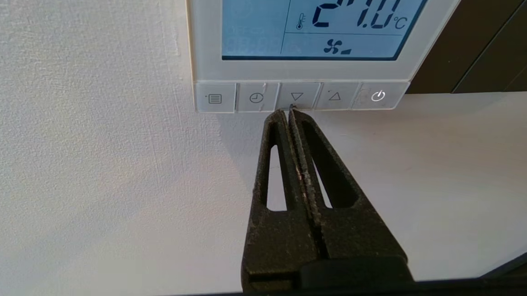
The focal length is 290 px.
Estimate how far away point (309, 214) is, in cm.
8.2
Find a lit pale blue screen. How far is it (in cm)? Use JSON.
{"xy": [331, 13], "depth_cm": 9.0}
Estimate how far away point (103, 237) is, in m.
0.206
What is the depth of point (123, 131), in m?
0.142
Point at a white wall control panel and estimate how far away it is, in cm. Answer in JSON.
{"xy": [208, 23], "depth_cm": 8.8}
